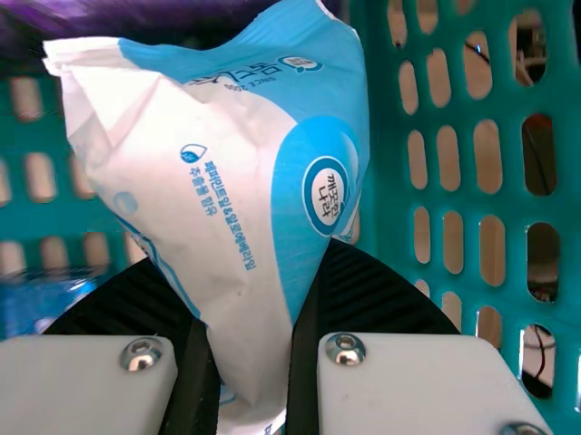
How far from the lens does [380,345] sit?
68mm

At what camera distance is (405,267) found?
170 mm

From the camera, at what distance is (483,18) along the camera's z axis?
11.7cm

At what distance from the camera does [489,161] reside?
4.83 inches

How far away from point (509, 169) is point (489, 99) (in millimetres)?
25

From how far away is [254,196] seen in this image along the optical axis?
8.2 cm

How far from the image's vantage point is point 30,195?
0.15 meters

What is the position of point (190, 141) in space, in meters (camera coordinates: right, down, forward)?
(-0.022, -0.015, 0.078)

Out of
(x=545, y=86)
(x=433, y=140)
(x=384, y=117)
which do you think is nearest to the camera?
(x=545, y=86)

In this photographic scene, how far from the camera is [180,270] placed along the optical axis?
0.08 meters

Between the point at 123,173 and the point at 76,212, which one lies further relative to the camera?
the point at 76,212

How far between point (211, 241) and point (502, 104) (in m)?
0.10

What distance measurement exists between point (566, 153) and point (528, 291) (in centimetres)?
4.5

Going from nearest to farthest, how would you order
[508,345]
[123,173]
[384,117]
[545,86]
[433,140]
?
[123,173] < [545,86] < [508,345] < [433,140] < [384,117]

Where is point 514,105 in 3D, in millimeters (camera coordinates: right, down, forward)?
(71, -34, 112)

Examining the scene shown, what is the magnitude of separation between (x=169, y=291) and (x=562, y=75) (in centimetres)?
12.2

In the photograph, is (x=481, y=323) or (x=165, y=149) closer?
(x=165, y=149)

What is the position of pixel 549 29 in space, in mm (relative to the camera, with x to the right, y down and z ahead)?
(73, -52, 99)

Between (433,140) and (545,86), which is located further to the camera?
(433,140)

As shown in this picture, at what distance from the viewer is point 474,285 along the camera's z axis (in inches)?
5.29

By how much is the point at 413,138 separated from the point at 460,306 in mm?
75

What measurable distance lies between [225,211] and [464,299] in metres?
0.11

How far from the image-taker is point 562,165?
10.0cm
